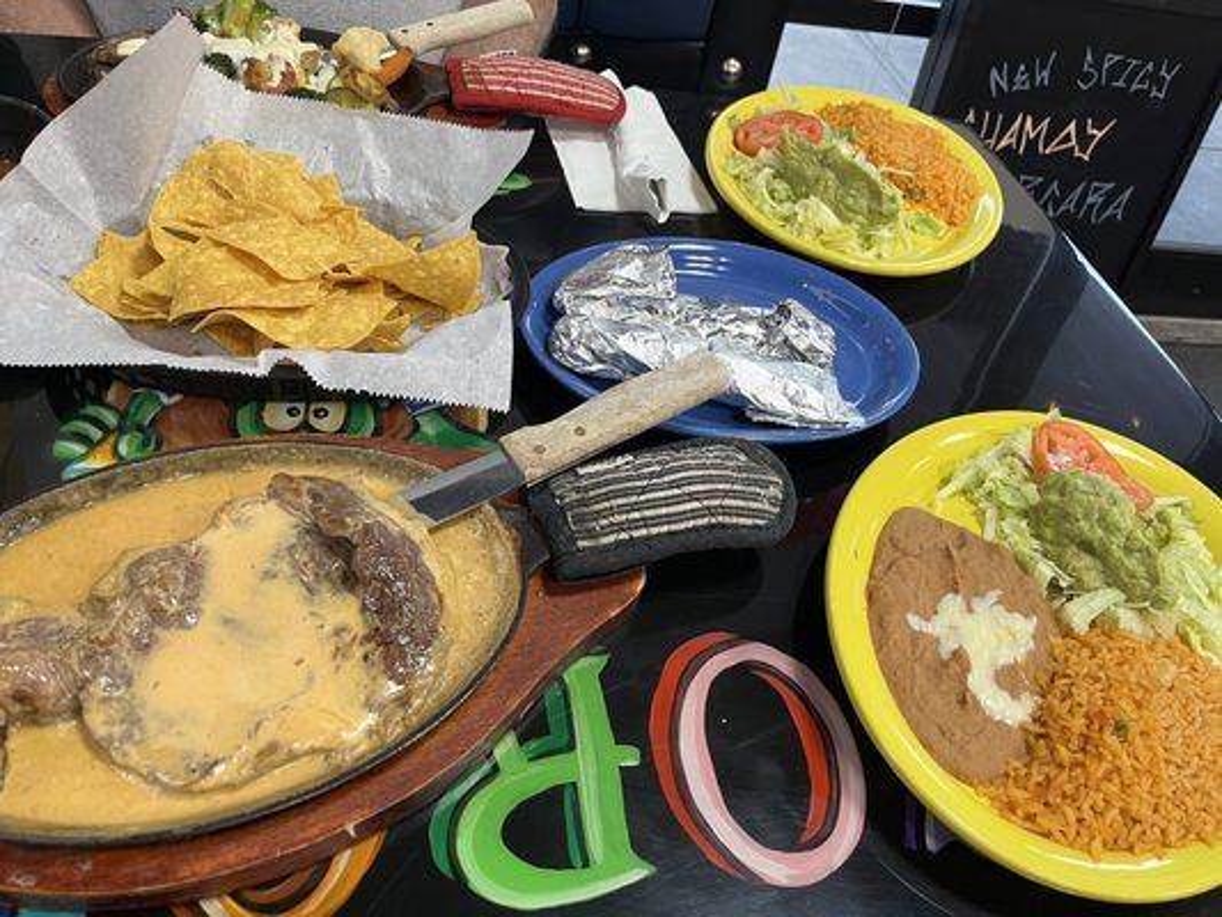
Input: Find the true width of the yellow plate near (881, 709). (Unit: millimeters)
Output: Around 228 mm across.
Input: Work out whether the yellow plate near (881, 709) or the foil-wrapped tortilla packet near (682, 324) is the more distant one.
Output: My answer is the foil-wrapped tortilla packet.
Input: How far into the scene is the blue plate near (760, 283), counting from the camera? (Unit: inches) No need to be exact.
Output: 38 in or so.
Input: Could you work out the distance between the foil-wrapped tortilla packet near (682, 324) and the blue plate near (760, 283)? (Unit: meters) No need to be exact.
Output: That's roughly 0.12 m.
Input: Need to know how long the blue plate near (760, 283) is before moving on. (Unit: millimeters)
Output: Around 245 mm, longest side.
